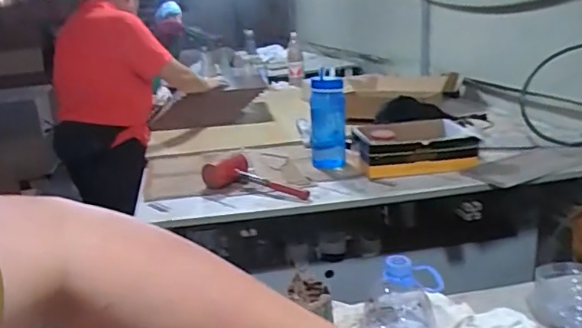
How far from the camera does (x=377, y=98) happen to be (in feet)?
7.20

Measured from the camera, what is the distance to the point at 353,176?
4.967ft

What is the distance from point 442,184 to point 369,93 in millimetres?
949

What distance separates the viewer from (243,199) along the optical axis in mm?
1397

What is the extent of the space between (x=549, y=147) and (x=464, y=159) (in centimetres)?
28.4

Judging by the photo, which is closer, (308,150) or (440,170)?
(440,170)

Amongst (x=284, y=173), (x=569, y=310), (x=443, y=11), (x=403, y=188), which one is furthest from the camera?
(x=443, y=11)

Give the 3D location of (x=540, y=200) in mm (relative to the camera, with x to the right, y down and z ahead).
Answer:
(840, 125, 1850)

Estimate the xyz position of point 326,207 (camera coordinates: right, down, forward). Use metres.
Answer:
(0.089, 0.112, 1.356)

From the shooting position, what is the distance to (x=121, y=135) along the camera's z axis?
208.1 centimetres

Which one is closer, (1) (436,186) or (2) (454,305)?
(2) (454,305)

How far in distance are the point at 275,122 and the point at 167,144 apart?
0.46 metres

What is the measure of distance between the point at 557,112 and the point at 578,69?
0.20 meters

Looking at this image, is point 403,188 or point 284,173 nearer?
point 403,188

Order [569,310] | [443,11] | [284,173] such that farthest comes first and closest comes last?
1. [443,11]
2. [284,173]
3. [569,310]

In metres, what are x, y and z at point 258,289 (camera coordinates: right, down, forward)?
(-0.020, 0.079, 0.329)

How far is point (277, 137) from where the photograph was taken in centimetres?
211.0

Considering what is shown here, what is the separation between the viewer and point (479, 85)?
2209 mm

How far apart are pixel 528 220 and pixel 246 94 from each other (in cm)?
126.3

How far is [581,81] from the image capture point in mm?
1534

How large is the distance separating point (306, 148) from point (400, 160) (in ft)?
1.37

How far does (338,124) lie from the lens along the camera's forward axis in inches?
67.23

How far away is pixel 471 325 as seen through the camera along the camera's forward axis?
0.73 m
